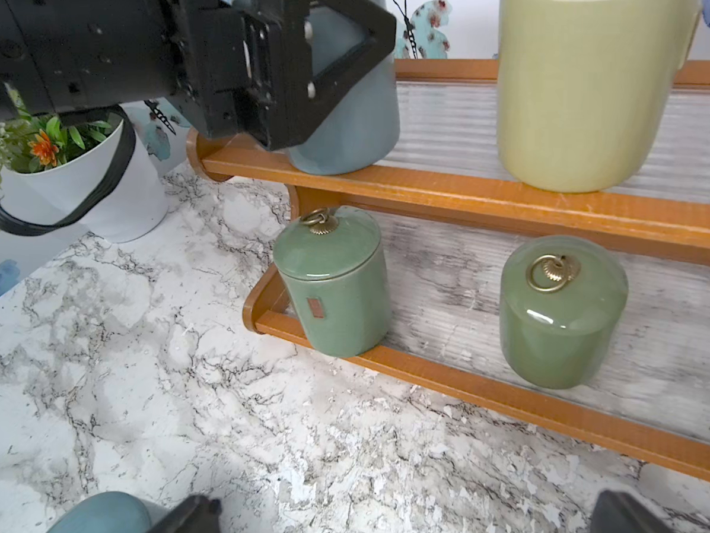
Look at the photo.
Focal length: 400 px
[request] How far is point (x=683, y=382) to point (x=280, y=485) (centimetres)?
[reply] 30.3 cm
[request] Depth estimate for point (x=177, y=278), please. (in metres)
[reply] 0.476 m
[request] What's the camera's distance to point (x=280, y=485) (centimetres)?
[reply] 29.4 cm
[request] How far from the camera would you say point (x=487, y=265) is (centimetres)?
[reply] 37.0 cm
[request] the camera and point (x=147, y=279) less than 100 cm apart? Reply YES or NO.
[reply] YES
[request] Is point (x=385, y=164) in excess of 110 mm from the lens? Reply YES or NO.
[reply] YES
